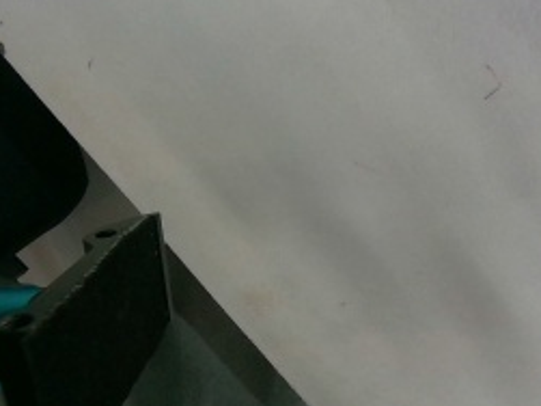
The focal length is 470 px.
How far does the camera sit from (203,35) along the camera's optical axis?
0.127 m

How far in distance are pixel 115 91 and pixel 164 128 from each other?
17 mm

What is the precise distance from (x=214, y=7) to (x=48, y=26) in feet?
0.152

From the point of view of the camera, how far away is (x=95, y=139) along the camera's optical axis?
140mm

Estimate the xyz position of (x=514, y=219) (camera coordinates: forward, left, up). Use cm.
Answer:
(11.9, -6.6, -0.4)

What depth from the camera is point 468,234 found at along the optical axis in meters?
0.123

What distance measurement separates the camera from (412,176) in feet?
0.403

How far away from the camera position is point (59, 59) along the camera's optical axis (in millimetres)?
137

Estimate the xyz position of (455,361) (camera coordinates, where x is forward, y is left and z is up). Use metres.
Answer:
(0.131, -0.055, -0.047)

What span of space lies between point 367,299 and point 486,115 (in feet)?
0.197

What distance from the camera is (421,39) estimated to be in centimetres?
11.5

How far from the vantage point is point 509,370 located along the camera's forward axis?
12.9 centimetres

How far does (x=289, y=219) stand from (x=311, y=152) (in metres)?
0.020

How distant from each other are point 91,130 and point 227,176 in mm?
41

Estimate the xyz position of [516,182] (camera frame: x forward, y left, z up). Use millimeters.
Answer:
(117, -65, 6)

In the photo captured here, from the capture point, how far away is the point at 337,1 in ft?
0.387

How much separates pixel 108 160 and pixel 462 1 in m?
0.104

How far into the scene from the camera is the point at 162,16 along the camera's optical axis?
0.422 feet
